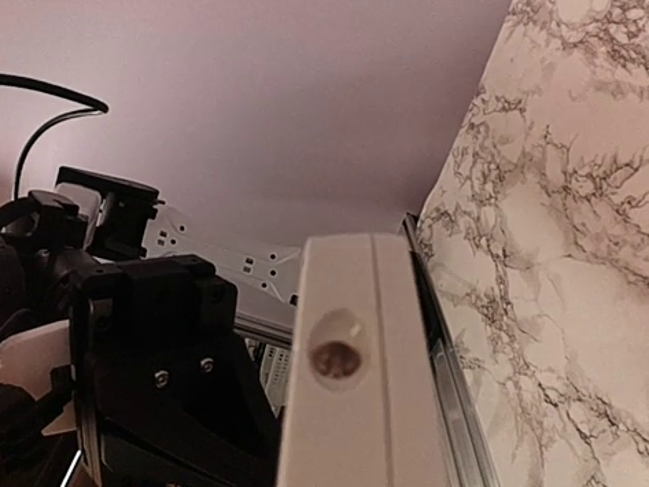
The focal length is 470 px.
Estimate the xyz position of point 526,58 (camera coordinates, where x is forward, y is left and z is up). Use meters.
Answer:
(0.468, -0.224, 0.208)

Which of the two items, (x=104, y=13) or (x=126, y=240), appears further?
(x=104, y=13)

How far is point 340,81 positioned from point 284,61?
0.089 meters

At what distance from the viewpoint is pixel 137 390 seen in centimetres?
15.0

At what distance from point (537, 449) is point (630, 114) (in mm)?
236

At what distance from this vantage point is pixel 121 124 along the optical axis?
28.04 inches

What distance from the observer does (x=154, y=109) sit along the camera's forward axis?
2.298 feet

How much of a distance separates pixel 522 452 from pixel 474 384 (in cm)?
10.3

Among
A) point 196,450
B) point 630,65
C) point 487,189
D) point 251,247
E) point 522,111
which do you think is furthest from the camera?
point 251,247

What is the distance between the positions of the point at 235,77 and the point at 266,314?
1.384 ft

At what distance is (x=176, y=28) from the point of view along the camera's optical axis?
0.647m

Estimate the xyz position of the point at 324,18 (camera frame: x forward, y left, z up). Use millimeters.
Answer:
(635, 2, 327)

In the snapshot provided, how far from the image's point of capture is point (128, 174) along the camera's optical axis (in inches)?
29.39

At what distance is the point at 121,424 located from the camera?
0.488 feet

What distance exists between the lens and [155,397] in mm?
150

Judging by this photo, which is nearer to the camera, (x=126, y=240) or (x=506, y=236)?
(x=506, y=236)

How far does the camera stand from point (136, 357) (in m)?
0.161
